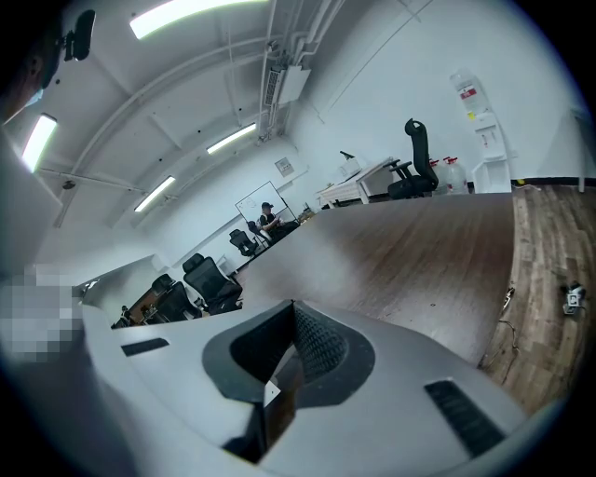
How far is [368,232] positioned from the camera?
479 mm

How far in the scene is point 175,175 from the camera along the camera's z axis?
2.927m

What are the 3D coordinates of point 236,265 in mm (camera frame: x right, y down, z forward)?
(-1816, 1004, 4124)

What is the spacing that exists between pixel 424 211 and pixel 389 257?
0.223 m

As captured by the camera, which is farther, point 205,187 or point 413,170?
point 205,187

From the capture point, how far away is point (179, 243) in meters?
3.585

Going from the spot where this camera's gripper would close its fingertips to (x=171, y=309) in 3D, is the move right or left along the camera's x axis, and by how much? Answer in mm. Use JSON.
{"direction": "left", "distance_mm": 1588}

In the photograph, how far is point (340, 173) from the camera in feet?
6.641

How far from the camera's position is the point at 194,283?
169.0cm

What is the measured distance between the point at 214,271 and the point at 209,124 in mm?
3030

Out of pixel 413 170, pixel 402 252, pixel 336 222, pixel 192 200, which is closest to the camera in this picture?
pixel 402 252

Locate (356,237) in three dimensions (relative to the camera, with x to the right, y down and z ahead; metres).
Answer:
(0.231, 0.013, 0.505)

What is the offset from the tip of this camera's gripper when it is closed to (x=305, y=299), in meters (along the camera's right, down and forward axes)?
(0.039, 0.135, 0.273)

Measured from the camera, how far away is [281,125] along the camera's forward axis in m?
3.639

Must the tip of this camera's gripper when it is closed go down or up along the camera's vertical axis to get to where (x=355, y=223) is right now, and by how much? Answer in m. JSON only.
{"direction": "up", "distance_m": 0.101}

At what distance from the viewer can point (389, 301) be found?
223 millimetres

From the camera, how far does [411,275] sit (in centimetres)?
23.5

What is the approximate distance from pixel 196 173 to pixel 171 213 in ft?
4.836

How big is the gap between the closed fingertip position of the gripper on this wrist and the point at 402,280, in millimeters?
267

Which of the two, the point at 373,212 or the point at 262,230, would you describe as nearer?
the point at 373,212

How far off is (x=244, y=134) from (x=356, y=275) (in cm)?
422.0

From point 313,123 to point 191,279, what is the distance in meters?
3.906

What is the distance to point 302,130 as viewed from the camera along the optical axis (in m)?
3.292

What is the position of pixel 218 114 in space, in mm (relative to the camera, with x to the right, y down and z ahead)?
(-1599, -2504, 2209)

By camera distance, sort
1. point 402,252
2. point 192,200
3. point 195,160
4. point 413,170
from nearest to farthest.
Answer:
point 402,252, point 413,170, point 195,160, point 192,200

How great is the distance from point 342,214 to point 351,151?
2.439 meters
